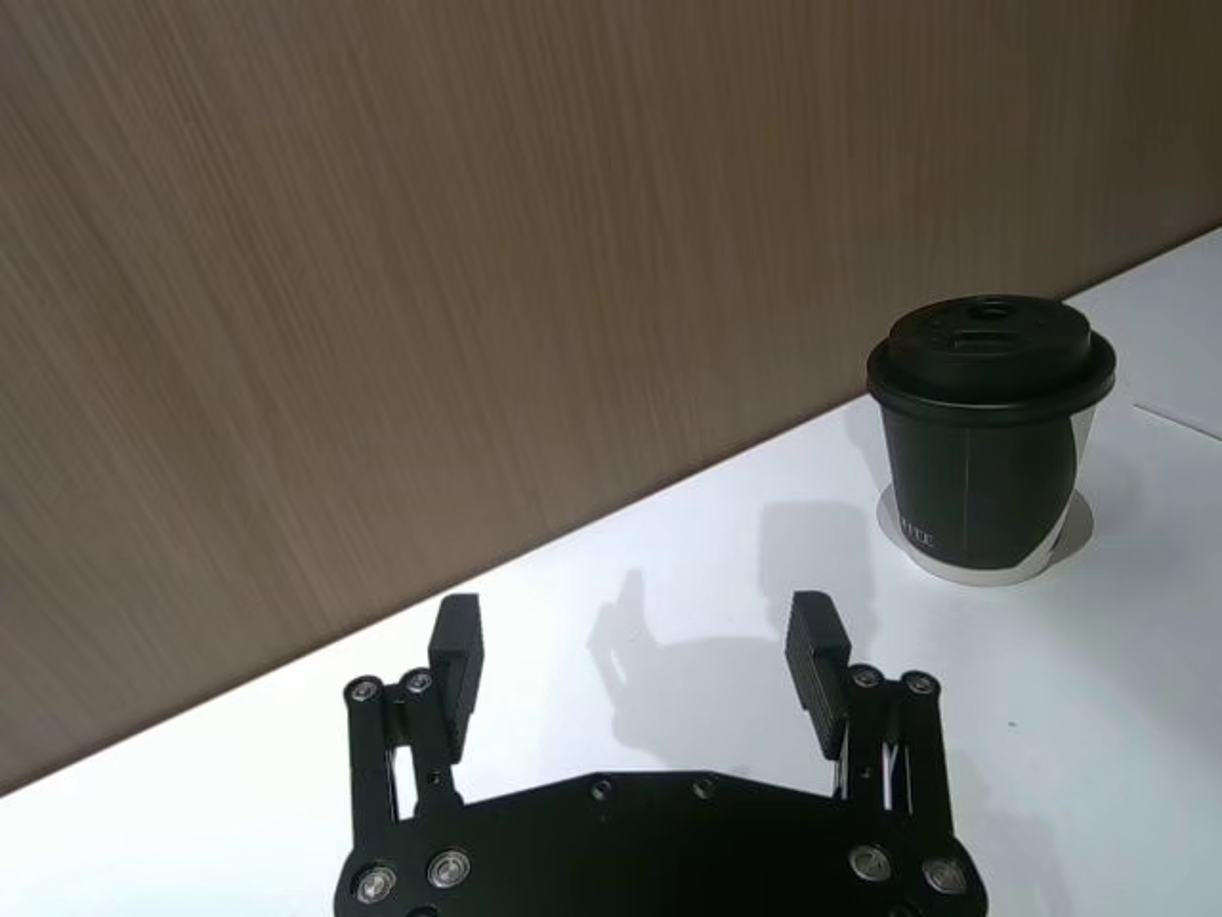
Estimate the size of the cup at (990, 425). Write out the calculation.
Real size ≈ 12.2 cm
Edges: (990, 295), (990, 583)
Size in pixels = 583 - 295 = 288 px
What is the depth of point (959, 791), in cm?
24.5
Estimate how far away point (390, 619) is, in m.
0.39
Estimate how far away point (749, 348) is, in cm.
44.2
